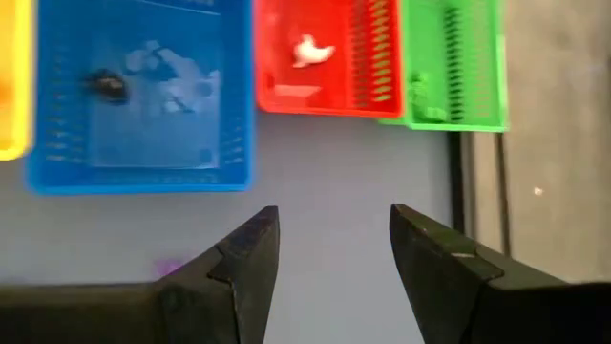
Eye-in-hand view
Q: After mirroring the image left-to-right, is the blue basket at (166, 142) on the right or left side?
A: Right
Q: Is it false that the blue basket at (166, 142) sits left of the photo's centre?
A: No
